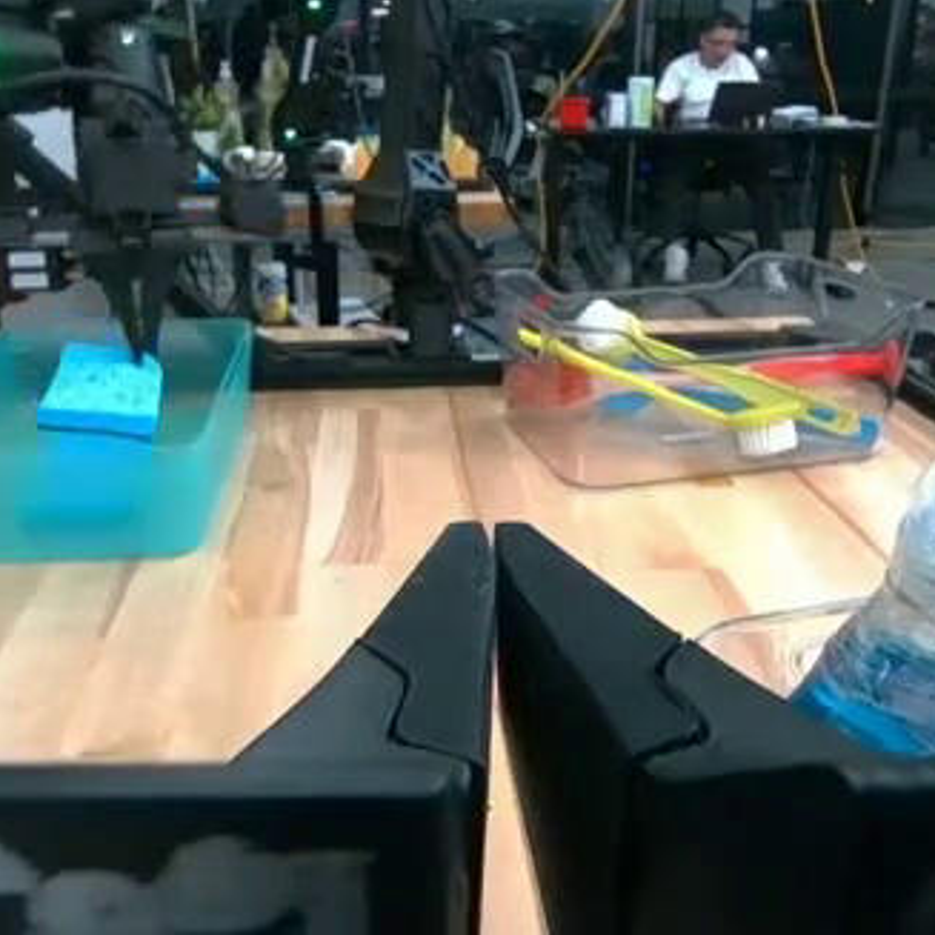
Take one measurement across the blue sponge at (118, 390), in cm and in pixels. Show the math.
Physical size ~ 6.7 cm
Edges: (52, 385), (160, 394)
Size in the image = sqrt((160 - 52)**2 + (394 - 385)**2) = 108 px
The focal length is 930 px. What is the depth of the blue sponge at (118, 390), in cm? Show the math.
Distance from the camera = focal length * physical size / size in the image = 930 * 6.7 / 108 = 57.7 cm
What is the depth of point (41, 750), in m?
0.359
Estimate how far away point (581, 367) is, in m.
0.581
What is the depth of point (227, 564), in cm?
49.7
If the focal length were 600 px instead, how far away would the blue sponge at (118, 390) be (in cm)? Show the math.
Distance from the camera = focal length * physical size / size in the image = 600 * 6.7 / 108 = 37.2 cm
